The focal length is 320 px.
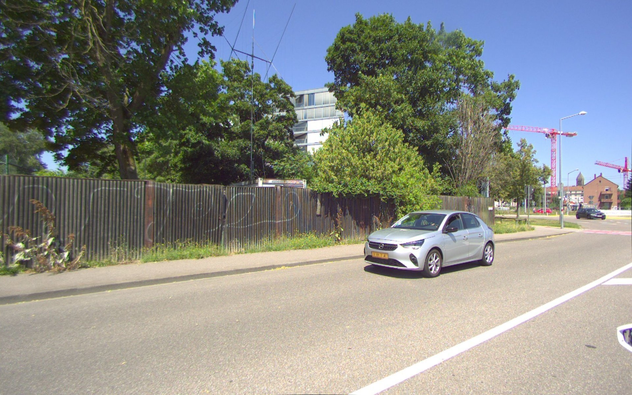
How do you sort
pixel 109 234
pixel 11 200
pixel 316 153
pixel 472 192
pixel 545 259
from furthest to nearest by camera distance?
pixel 472 192, pixel 316 153, pixel 545 259, pixel 109 234, pixel 11 200

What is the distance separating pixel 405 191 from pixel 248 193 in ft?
25.4

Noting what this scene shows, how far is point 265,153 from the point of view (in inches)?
1119

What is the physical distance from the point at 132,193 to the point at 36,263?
2.45 metres

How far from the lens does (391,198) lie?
1434 centimetres

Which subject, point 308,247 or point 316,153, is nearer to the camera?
point 308,247

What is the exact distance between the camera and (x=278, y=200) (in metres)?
11.2

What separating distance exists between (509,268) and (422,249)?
7.95 ft

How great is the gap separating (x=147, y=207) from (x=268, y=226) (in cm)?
370

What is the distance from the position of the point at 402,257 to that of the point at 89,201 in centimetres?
775

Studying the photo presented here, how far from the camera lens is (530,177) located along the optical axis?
35.0 metres

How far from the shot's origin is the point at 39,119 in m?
13.9

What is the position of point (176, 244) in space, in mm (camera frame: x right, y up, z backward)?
(-3972, -1203, -9084)

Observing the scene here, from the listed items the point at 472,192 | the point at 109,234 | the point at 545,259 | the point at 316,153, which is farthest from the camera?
the point at 472,192

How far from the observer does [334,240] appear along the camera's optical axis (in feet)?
40.2

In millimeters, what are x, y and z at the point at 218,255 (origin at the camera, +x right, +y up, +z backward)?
(-2797, -1490, -9081)

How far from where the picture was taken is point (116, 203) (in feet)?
27.2

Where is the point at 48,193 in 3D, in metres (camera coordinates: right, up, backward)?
(-6.27, 0.15, -7.52)

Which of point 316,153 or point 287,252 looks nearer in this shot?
point 287,252

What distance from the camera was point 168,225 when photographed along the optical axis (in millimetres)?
8985

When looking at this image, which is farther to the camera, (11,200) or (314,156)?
(314,156)

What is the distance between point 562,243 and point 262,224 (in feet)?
40.3

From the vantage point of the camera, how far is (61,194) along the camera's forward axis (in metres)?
7.67
